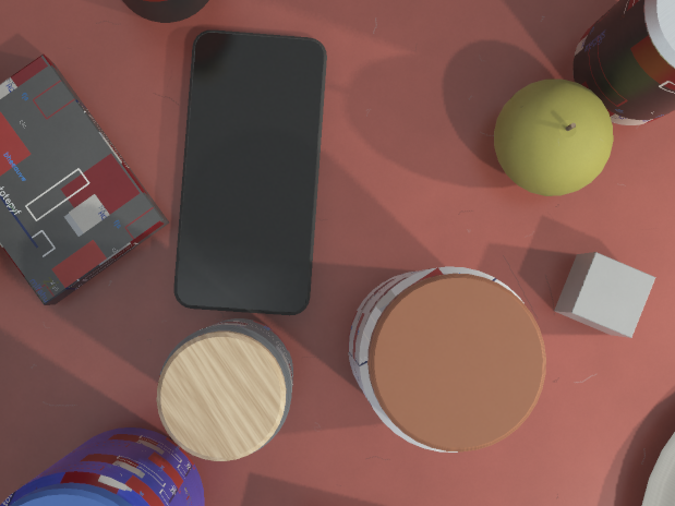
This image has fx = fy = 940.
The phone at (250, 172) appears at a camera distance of 52.9cm.
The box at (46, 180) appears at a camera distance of 50.9cm.
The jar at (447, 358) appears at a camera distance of 40.8cm.
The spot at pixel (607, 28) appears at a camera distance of 48.2cm.
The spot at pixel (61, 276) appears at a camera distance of 50.7cm.
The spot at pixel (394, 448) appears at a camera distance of 53.4cm.
